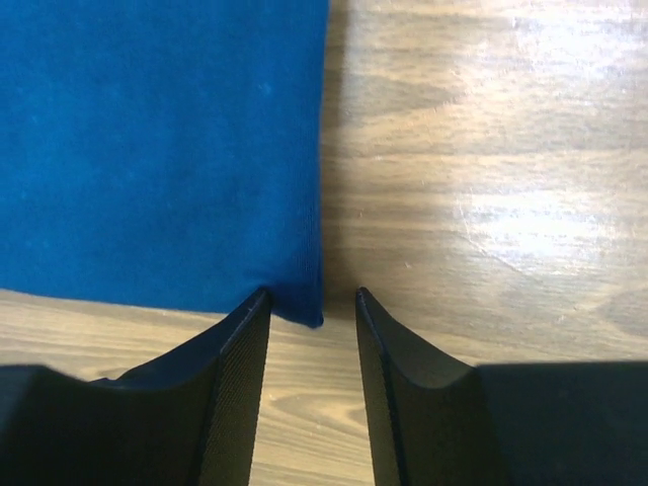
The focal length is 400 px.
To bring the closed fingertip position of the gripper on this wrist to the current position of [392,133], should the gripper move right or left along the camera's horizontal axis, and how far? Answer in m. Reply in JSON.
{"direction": "right", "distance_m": 0.027}

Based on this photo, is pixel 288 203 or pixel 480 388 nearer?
pixel 480 388

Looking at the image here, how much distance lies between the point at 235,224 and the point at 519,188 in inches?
3.81

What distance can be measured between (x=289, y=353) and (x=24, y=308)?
5.17 inches

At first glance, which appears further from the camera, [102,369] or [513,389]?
[102,369]

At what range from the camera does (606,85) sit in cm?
11.1

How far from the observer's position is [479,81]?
0.116 metres

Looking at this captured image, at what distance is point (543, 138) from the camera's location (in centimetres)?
11.9

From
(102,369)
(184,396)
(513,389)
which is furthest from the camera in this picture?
(102,369)

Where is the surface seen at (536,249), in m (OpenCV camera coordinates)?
(0.070, 0.001, 0.133)

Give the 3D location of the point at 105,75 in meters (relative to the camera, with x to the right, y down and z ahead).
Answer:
(-0.072, -0.055, 0.128)

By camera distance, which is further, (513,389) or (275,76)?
(275,76)

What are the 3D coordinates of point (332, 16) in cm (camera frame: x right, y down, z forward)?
(0.2, -6.7, 11.6)

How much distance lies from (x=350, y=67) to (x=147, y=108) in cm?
6.8

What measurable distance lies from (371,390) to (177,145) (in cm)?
10.0

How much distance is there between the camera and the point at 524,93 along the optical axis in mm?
115

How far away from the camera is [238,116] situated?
0.127m

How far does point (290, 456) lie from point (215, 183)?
0.140 meters

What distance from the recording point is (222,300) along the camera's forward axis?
16.0 centimetres

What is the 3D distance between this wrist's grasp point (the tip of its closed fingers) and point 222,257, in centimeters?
3.7

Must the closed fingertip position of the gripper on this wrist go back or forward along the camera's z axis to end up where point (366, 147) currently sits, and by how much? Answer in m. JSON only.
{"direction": "back", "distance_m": 0.019}

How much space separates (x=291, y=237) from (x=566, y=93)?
0.095m

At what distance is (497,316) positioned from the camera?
14.5cm

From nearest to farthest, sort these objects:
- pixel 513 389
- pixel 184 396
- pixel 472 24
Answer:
pixel 513 389, pixel 184 396, pixel 472 24

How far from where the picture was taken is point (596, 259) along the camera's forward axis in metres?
0.130

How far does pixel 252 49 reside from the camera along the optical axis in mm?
117

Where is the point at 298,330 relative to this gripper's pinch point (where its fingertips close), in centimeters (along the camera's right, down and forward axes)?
(-0.6, 1.5, 1.5)
